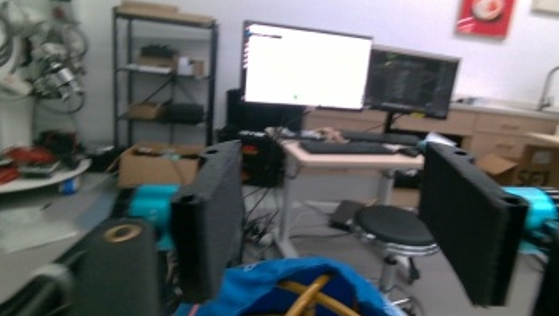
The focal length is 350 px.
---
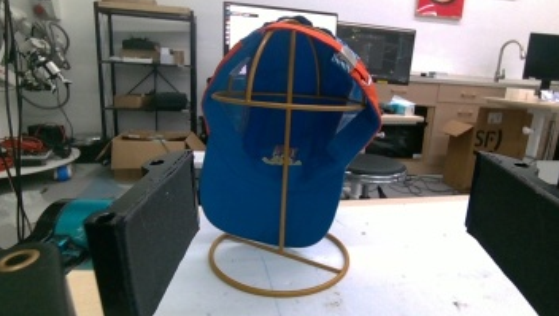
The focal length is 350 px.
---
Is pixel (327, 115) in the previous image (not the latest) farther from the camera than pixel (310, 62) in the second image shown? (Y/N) Y
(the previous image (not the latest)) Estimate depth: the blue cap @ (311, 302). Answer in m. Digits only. 0.14
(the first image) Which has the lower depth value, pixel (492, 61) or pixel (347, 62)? pixel (347, 62)
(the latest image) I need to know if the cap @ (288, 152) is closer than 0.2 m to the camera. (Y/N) N
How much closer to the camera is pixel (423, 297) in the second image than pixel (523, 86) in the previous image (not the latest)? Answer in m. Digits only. 2.73
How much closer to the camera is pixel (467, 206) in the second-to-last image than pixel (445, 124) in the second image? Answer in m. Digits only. 2.78
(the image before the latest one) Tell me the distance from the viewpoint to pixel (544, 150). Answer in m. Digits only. 2.09
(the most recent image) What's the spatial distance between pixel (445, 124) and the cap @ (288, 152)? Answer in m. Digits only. 2.86
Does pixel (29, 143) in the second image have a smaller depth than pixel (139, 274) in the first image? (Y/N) N
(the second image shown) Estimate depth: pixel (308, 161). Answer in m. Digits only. 0.38
